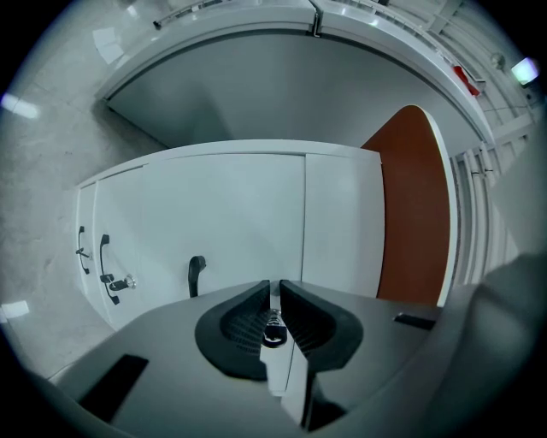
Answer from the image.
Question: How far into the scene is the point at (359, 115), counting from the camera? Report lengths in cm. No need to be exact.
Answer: Roughly 31 cm from the viewpoint.

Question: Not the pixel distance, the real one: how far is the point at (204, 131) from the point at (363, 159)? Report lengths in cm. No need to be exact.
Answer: Close to 56 cm.

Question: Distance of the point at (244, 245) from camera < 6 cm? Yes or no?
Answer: No

